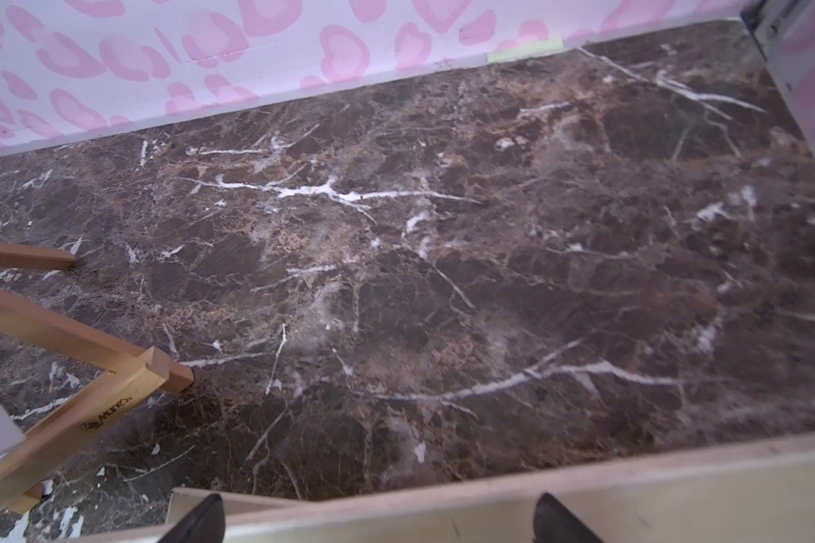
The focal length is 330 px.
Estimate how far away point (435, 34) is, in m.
0.346
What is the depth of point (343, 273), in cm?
28.7
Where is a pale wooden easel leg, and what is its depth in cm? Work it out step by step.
Location: (78, 421)
Endpoints: (40, 421), (68, 457)
Apparent size = sqrt((68 - 40)^2 + (457 - 421)^2) = 46 px
Real size ≈ 3.0 cm
Depth = focal length * real size / apparent size = 330 * 3.0 / 46 = 21.5 cm
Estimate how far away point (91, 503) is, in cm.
26.6
